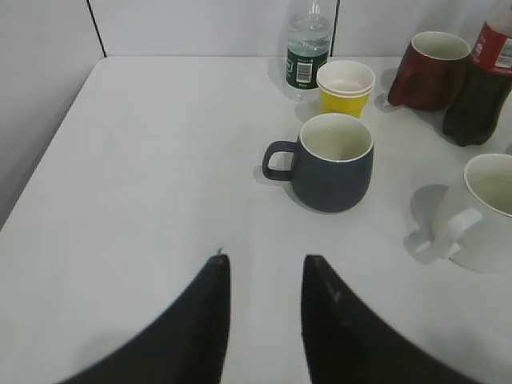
The estimated width of the gray cup is 9 centimeters.
The white mug lies at roughly 34 centimeters from the camera.
The vector from the gray cup seen at (330, 162) to the white mug seen at (478, 214) has a length of 13 centimeters.
The picture puts the gray cup at a depth of 39 centimeters.
